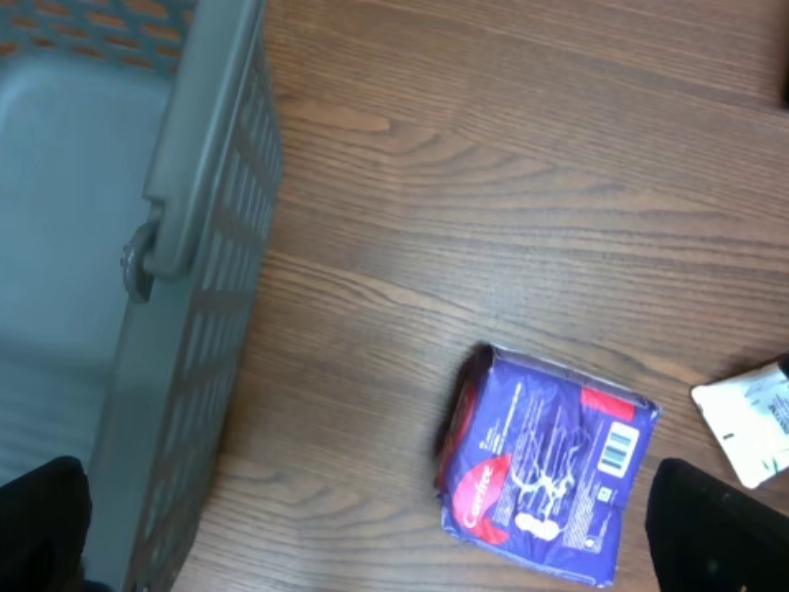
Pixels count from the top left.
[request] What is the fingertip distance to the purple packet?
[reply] 28.8 cm.
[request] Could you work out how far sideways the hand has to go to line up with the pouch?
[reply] 29.6 cm to the right.
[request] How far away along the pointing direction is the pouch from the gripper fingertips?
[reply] 24.0 cm.
